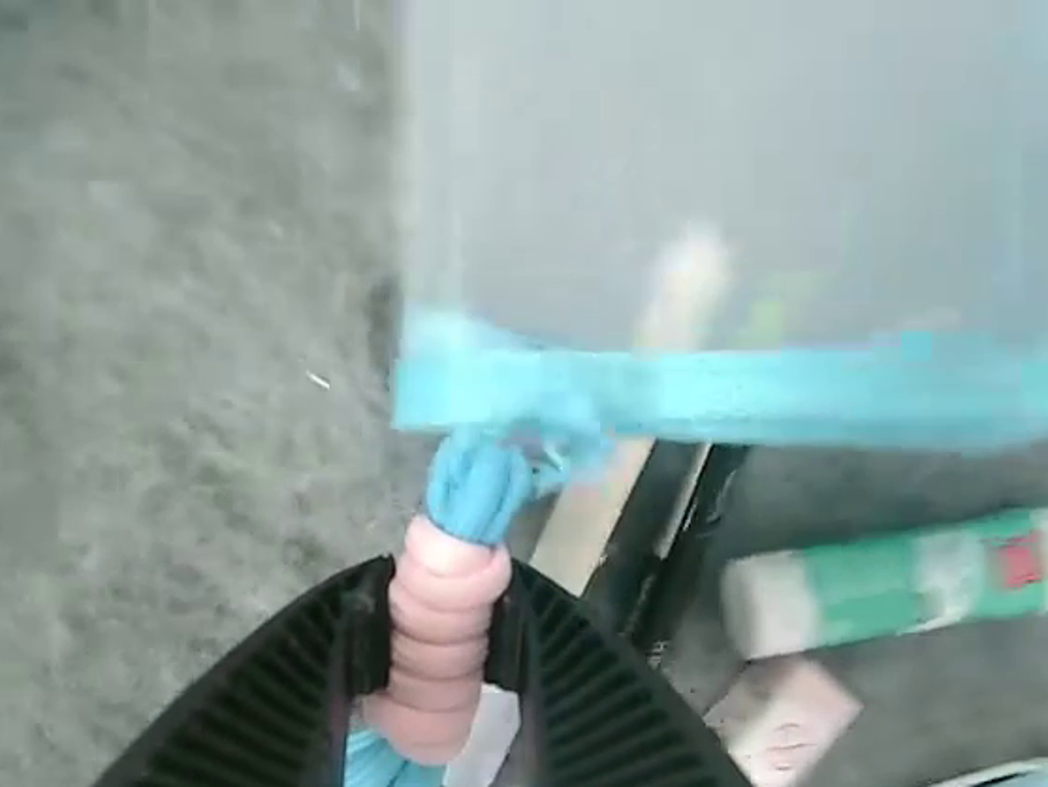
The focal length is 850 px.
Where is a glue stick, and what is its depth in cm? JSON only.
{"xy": [1013, 563], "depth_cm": 15.5}
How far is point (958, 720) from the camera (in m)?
0.18
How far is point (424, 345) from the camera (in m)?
0.15
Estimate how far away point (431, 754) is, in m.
0.13
